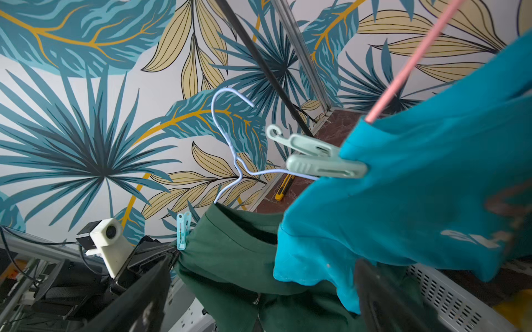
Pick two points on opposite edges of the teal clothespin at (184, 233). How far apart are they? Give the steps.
Real span ≈ 5.5 cm
Edge pixels: (184, 213), (184, 249)
Span in the image = 249 − 213 = 36 px
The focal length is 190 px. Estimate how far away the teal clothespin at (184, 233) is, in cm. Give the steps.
Depth = focal length × real span / span in the image = 190 × 5.5 / 36 = 29.0 cm
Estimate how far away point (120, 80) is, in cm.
50.3
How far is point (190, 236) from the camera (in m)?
0.30
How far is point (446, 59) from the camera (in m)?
0.44
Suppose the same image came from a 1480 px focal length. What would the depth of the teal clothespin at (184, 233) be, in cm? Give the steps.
Depth = focal length × real span / span in the image = 1480 × 5.5 / 36 = 226.1 cm
